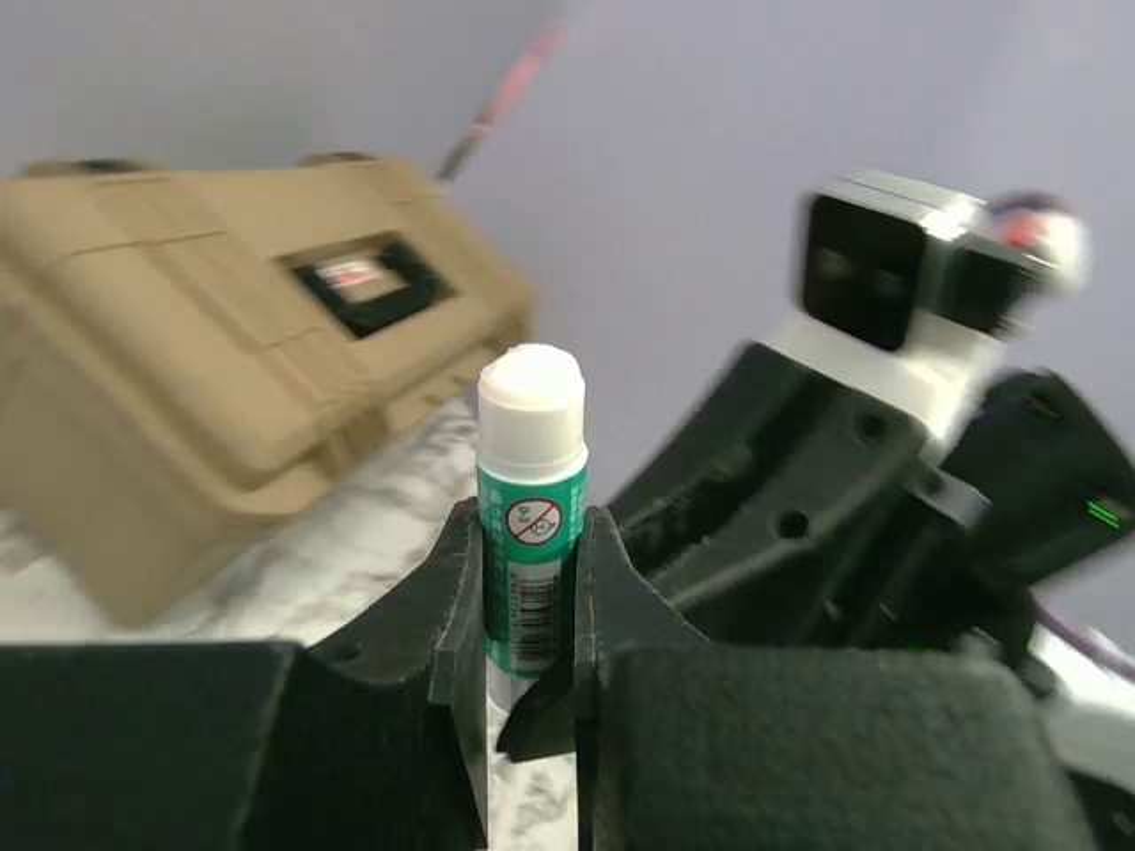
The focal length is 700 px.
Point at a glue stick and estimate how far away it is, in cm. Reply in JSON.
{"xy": [529, 390], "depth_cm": 11.0}
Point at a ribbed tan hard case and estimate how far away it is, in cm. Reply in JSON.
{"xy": [190, 394], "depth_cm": 35.4}
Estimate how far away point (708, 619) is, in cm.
16.2
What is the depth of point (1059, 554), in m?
0.215
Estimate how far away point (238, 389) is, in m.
0.369
